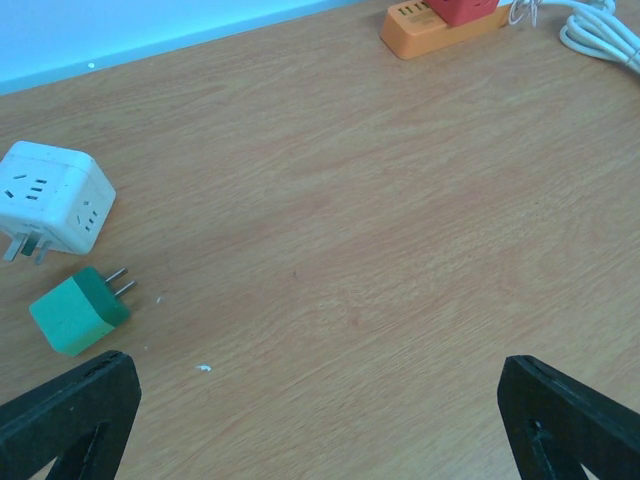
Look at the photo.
Operator: If the robot visits the plug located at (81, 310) first and then the power strip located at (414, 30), which way does it travel between them, right or left?
Robot: Right.
Operator: A person facing toward the camera: which side of the power strip is the plug on for them, left or right?
Robot: Right.
Operator: With y pointing up, when moving the mouse from the power strip to the plug, is the vertical offset negative or positive?
Robot: Negative.
Operator: With two side-by-side cameras at this spot, which would have the smaller pixel offset between views: the power strip or the plug?
Robot: The power strip.
Operator: Working up from the photo's lower edge, would the plug be met sooner than the power strip?
Robot: Yes.
Operator: If a function returns true when its first argument is farther from the camera, does `check(the power strip, the plug)` return true?
Robot: Yes.
